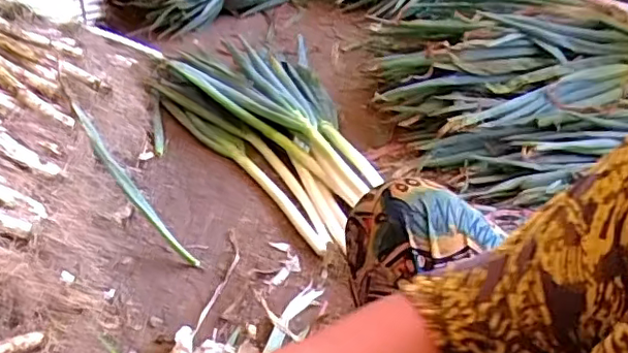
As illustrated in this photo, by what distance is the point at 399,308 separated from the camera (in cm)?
39.1

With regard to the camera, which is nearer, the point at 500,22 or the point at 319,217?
the point at 319,217

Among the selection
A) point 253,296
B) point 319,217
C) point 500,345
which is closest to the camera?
point 500,345

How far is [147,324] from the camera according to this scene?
40.10 inches

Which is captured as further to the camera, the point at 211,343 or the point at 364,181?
the point at 364,181

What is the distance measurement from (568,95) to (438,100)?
0.28 metres

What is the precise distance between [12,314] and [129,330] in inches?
12.38

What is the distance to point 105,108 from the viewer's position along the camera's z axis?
1.24 meters

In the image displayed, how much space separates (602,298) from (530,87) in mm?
1136

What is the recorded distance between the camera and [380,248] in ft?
1.88

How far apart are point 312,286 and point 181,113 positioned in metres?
0.66

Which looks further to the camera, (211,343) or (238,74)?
(238,74)

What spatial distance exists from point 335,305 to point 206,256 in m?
0.28

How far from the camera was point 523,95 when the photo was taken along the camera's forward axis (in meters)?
1.28

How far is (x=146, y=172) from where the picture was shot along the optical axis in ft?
4.36

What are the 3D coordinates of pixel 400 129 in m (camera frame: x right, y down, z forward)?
(0.198, -0.108, 1.365)

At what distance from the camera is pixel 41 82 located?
1.13 m

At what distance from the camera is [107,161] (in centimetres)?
108.3

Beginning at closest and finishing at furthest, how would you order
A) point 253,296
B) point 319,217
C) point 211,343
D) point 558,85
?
point 211,343
point 253,296
point 319,217
point 558,85

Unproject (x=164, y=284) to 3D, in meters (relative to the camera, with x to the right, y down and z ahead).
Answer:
(-0.271, 0.196, 1.078)

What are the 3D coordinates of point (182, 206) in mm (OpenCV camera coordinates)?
(-274, 63, 1238)

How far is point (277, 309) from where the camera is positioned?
102.1cm

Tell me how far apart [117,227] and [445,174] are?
2.217 ft
